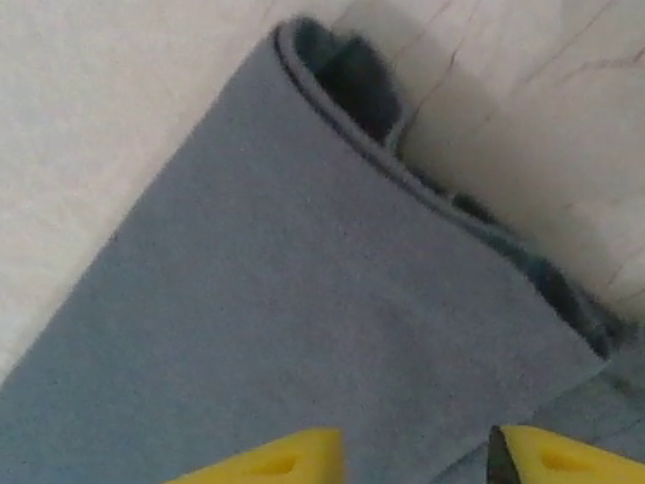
Which is farther out, the t-shirt located at (327, 308) or point (642, 73)? the t-shirt located at (327, 308)
From where the camera sits, does point (448, 362) lie nearer than point (63, 277)? Return a boolean. true
Point (350, 142) — depth? 5 inches
Would you say point (571, 85) or point (25, 341) is farther from the camera? point (25, 341)
Please estimate how far the t-shirt located at (327, 308) lies from point (6, 403). 5 inches
Say how far point (350, 142) is from point (642, 73). 2 inches
If I drew a straight line from point (25, 341) to point (448, 362), how long would it be? 6 inches
